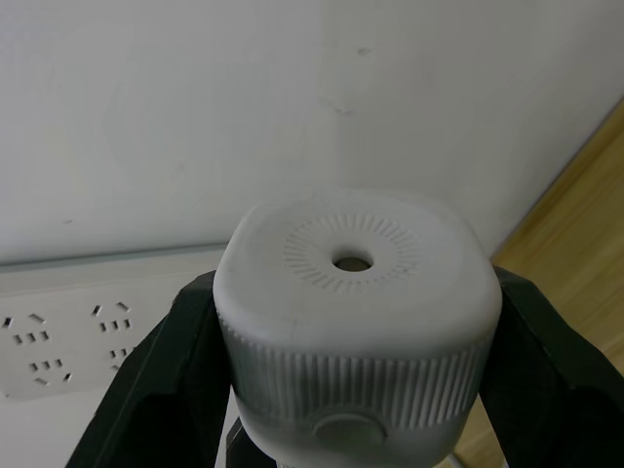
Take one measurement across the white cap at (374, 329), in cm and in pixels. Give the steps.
Physical size ≈ 4.8 cm
Edge pixels: (223, 329), (493, 329)
Size in pixels = 493 - 223 = 270 px
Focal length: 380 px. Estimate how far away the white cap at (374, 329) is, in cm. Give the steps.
Depth = focal length × physical size / size in pixels = 380 × 4.8 / 270 = 6.8 cm
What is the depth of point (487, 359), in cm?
7.8
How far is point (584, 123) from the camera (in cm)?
24.1
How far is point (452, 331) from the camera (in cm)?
6.3
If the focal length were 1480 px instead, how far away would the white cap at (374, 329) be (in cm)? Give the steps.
Depth = focal length × physical size / size in pixels = 1480 × 4.8 / 270 = 26.3 cm
